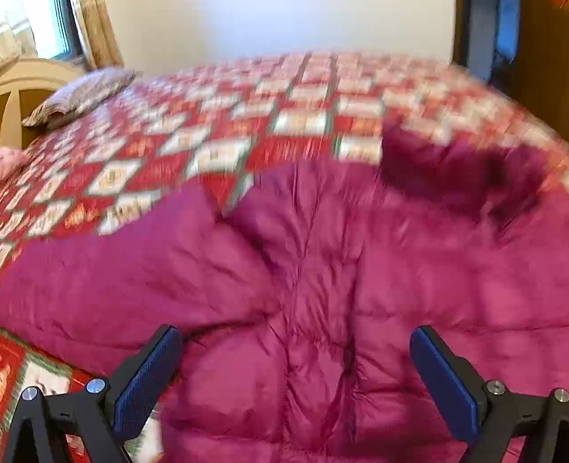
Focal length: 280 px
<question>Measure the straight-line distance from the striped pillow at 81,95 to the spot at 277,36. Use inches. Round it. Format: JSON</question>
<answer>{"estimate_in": 56}</answer>
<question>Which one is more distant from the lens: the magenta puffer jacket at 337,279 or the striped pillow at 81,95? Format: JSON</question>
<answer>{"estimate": "striped pillow"}</answer>
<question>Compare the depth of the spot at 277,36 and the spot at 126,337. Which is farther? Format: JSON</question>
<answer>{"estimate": "spot at 277,36"}</answer>
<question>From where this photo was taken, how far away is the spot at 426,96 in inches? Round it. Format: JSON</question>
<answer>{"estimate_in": 20}</answer>
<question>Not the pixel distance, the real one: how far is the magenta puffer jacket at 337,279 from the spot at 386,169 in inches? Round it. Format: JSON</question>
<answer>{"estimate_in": 5}</answer>
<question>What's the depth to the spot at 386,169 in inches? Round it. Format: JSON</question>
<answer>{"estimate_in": 10}</answer>
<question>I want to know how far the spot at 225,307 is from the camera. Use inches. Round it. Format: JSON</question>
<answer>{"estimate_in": 6}</answer>
